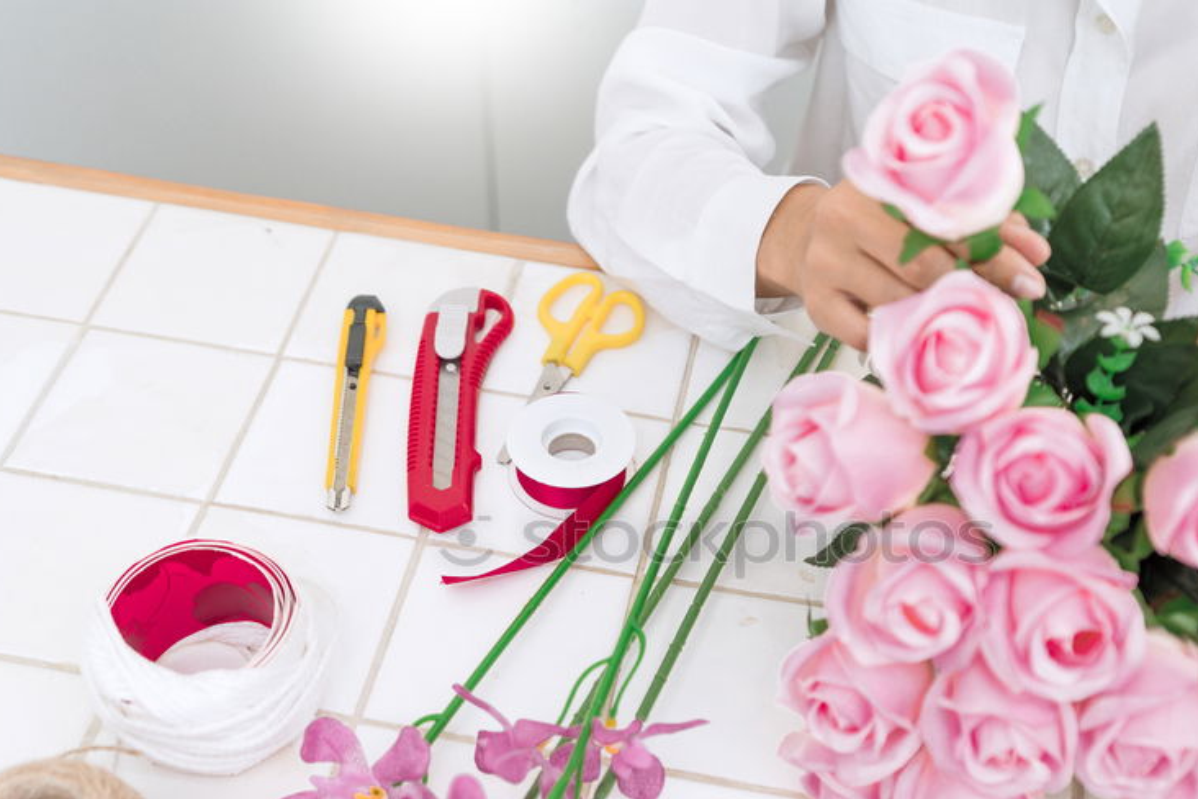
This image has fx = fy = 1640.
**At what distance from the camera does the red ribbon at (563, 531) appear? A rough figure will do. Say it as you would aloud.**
thirty inches

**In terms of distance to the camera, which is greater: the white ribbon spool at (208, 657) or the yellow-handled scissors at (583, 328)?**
the yellow-handled scissors

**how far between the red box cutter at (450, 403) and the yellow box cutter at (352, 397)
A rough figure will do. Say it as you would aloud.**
two inches

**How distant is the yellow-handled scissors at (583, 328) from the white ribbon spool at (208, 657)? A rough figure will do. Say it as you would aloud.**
ten inches

